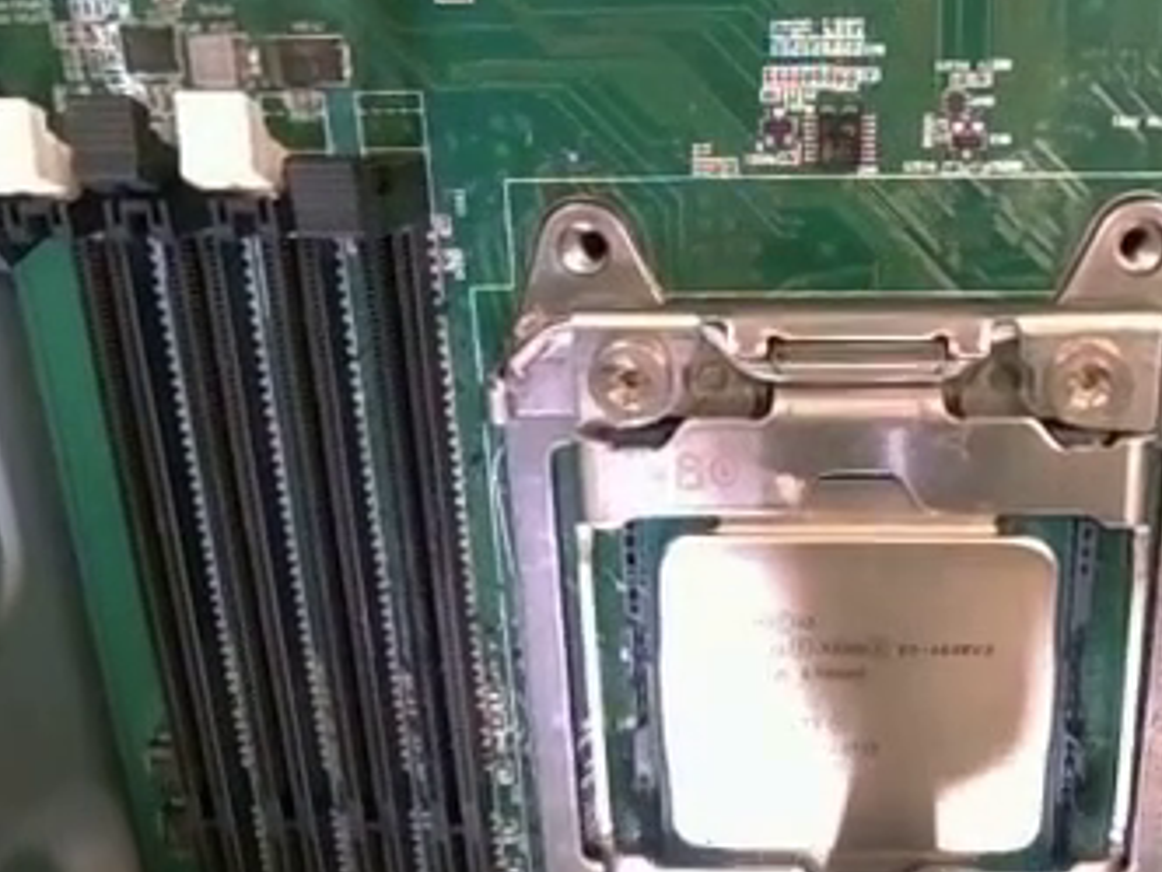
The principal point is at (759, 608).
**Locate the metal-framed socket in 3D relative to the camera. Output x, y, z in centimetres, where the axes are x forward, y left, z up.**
[16.0, 2.3, -0.7]

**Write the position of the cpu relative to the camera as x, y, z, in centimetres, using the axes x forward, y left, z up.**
[15.2, -1.0, -0.9]

